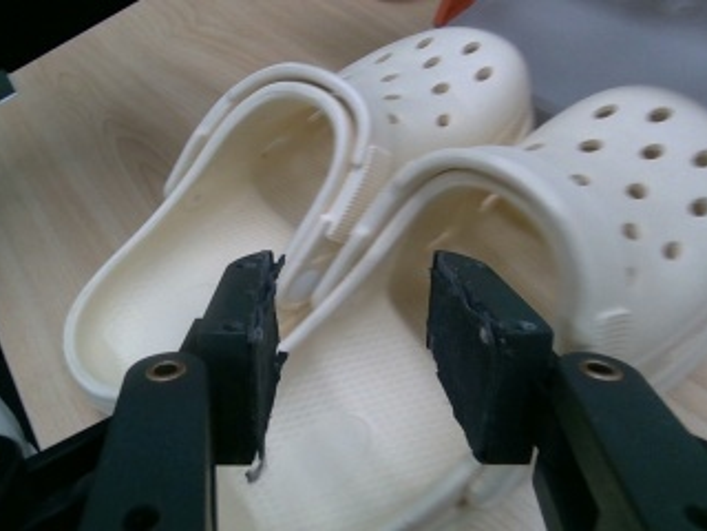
Input: Determine the distance from the spot at pixel x=617, y=116 to the spot at pixel x=281, y=275.
[A] 14.9 cm
[B] 26.5 cm
Output: [A] 14.9 cm
Input: Which lies at a shorter distance from the camera: the heel strap at x=423, y=189 or the spot at pixel x=162, y=120?
[A] the heel strap at x=423, y=189
[B] the spot at pixel x=162, y=120
Output: [A] the heel strap at x=423, y=189
Input: From the camera, how far is the spot at pixel x=677, y=71?
[A] 50.0 cm
[B] 147.6 cm
[C] 85.9 cm
[D] 29.1 cm
Output: [D] 29.1 cm
Input: From the camera's point of view, which is nearer: the spot at pixel x=542, y=428 or the spot at pixel x=628, y=142?
[A] the spot at pixel x=542, y=428
[B] the spot at pixel x=628, y=142
Output: [A] the spot at pixel x=542, y=428
Input: What's the depth to the spot at pixel x=321, y=375?
[A] 11.7 cm
[B] 22.4 cm
Output: [B] 22.4 cm
Input: Need depth of the spot at pixel x=281, y=275 from the camera.
[A] 18.3 cm
[B] 38.3 cm
Output: [A] 18.3 cm
Input: Can you tell how far the spot at pixel x=617, y=116 is from the camera?
[A] 20.1 cm
[B] 9.8 cm
[C] 14.0 cm
Output: [A] 20.1 cm
